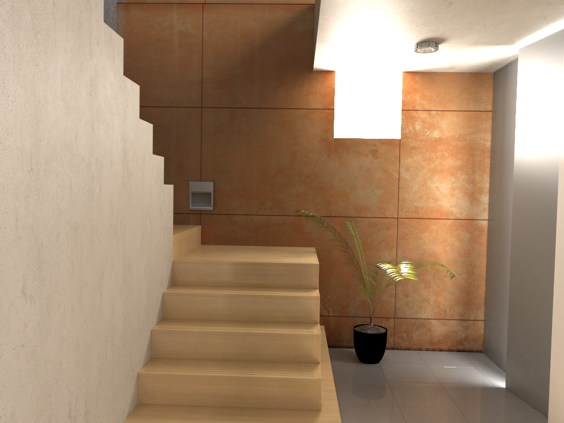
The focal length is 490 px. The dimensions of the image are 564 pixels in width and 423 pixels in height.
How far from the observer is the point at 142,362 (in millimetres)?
2875

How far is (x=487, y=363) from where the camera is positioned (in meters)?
4.18

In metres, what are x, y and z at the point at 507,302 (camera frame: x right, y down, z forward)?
(1.82, 0.74, 3.95)

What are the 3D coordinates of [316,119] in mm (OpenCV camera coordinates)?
(316, -830, 4420)

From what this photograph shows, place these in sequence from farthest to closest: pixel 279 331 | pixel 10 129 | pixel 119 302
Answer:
pixel 279 331
pixel 119 302
pixel 10 129

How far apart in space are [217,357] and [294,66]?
2.66 metres

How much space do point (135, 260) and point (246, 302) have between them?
86 cm

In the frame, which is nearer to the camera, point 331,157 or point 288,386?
point 288,386

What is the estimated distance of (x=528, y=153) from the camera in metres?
3.41

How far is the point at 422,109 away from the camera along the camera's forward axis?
4.38m

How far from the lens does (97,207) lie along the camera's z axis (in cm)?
219

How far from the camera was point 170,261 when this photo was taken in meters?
3.45

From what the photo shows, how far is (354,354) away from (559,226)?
2165mm

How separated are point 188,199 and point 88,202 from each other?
7.89 feet

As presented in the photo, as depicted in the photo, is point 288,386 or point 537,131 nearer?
point 288,386

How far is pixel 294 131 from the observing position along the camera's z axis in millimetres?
4431

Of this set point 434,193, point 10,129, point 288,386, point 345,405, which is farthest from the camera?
point 434,193

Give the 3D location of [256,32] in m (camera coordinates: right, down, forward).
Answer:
(-0.23, -1.62, 4.41)

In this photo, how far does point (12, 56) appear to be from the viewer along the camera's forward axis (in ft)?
4.99

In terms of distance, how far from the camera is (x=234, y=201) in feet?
14.7

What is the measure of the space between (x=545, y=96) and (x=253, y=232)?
2553mm

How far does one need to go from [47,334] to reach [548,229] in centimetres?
298

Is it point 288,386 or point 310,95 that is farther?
point 310,95
